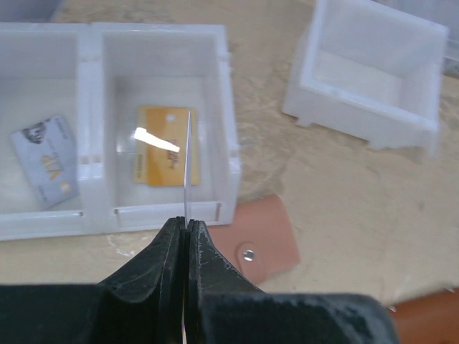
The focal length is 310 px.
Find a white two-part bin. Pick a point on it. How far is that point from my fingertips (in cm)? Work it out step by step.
Where the fingertips would meet: pixel (188, 224), depth: about 14.8 cm
White two-part bin: pixel (23, 73), depth: about 31.7 cm
Ahead = object depth - fingertip depth = 31.7 - 14.8 = 16.9 cm
Right of the fingertips: about -17.9 cm
Down from the fingertips: about -12.8 cm
Distance = sqrt(ahead^2 + right^2 + down^2) = sqrt(16.9^2 + (-17.9)^2 + (-12.8)^2) = 27.7 cm
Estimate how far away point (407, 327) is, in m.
0.31
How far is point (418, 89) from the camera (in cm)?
35.8
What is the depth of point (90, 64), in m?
0.26
